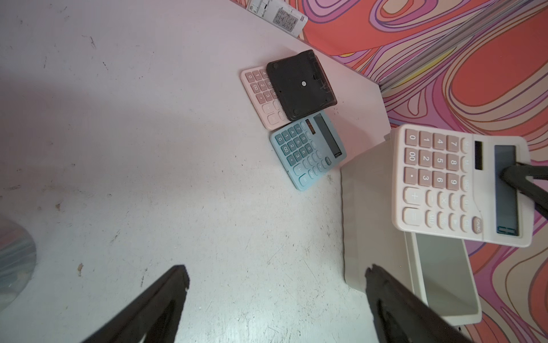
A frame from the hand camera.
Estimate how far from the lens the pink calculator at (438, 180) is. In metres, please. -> It's about 0.227 metres away.
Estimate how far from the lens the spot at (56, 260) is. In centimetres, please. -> It's roughly 18.2 centimetres from the lens.
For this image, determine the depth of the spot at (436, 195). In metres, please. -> The spot at (436, 195) sits about 0.226 metres away.
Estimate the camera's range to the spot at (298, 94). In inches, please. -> Its depth is about 15.1 inches.
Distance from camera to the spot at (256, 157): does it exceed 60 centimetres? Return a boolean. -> false
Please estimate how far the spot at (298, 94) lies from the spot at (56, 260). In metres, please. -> It comes to 0.391 metres.
